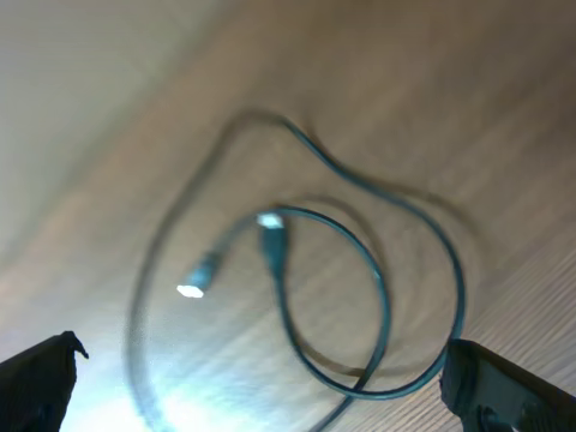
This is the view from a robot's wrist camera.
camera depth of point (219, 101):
36.8 cm
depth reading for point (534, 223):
26.9 cm
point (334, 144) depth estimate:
32.4 cm
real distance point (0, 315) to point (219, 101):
34.5 cm
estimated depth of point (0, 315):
41.8 cm
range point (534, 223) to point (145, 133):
34.6 cm
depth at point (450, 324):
27.5 cm
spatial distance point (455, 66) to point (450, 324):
19.2 cm
